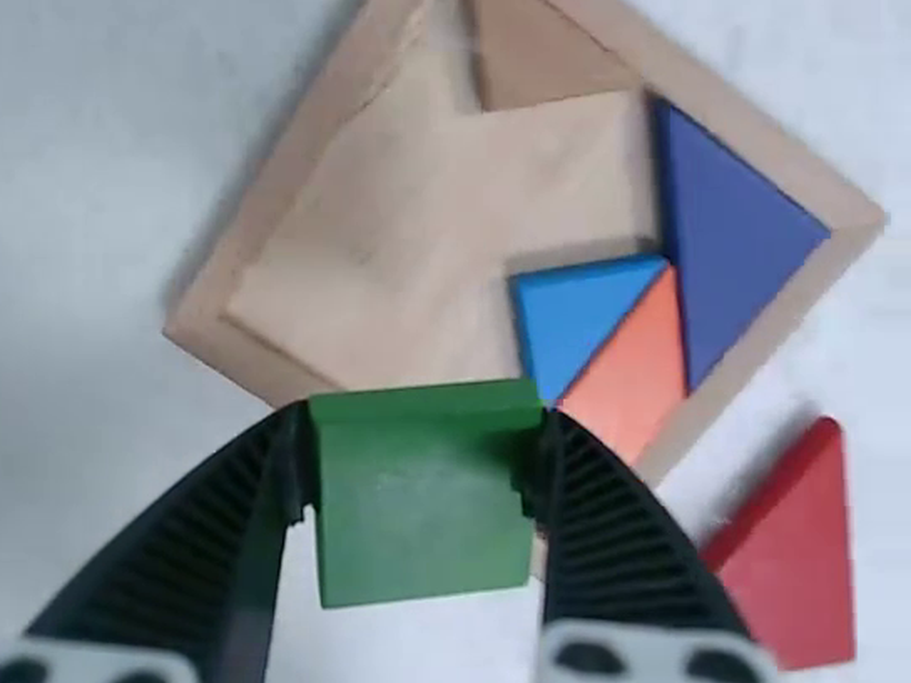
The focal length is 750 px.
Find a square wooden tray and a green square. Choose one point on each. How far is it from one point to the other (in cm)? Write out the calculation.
Square wooden tray: at (393, 219), depth ≈ 17.5 cm
Green square: at (423, 505), depth ≈ 12.8 cm
Difference in the image plane ≈ 5.5 cm
Depth difference = 17.5 − 12.8 = 4.7 cm
Distance = √(difference in the image plane² + depth difference²) = √(5.5² + 4.7²) = 7.2 cm
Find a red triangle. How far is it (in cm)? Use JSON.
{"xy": [794, 553], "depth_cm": 19.1}
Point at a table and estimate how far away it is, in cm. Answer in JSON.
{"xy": [10, 169], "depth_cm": 17.5}
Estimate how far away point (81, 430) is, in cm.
19.3
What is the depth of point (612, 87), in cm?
15.9
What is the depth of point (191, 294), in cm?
17.6
